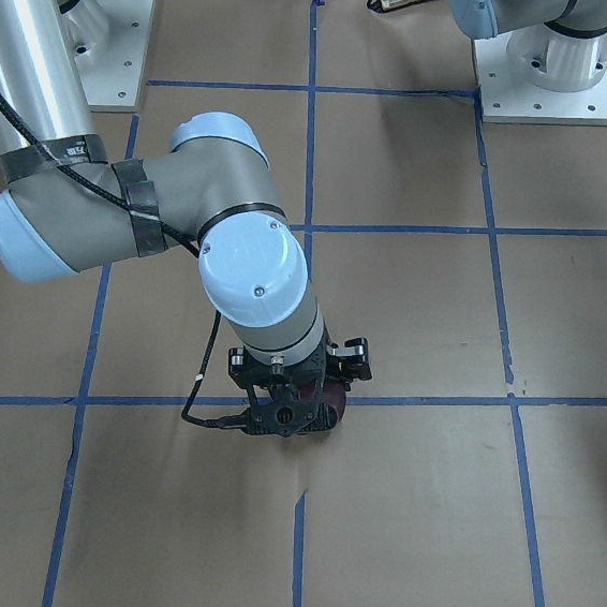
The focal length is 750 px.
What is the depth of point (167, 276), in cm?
92.9
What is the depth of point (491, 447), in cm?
83.4
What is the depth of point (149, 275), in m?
0.928
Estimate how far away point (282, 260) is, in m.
0.539
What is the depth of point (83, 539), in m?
0.767
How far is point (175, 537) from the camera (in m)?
0.773
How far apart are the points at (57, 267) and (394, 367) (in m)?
0.415
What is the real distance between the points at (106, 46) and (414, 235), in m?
0.533
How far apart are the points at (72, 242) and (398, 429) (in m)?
0.421
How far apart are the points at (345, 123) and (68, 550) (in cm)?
64.5
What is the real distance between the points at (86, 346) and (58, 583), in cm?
26.1
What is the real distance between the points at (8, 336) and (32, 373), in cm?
5.8
